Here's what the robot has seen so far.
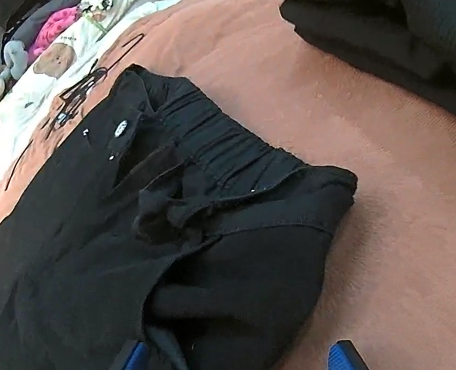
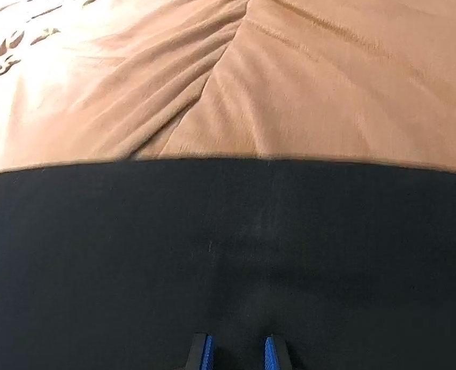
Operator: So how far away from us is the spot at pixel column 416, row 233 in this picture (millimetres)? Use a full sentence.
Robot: The spot at pixel column 416, row 233 sits about 127 mm away.
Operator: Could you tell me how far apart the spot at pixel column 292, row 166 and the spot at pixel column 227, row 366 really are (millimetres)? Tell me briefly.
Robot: 97 mm
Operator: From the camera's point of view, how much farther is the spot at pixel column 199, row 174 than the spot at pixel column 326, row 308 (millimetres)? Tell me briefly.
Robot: 51 mm more distance.
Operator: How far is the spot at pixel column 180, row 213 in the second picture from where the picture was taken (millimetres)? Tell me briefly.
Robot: 157 mm.
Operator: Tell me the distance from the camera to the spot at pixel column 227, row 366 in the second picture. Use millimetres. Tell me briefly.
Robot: Looks like 110 mm.
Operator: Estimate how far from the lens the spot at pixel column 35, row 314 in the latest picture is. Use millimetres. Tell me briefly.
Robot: About 142 mm from the camera.
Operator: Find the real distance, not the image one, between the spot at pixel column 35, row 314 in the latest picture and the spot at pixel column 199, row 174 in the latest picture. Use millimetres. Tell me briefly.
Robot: roughly 114 mm
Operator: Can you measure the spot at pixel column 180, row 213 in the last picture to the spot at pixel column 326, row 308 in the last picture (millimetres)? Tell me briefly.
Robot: approx 80 mm
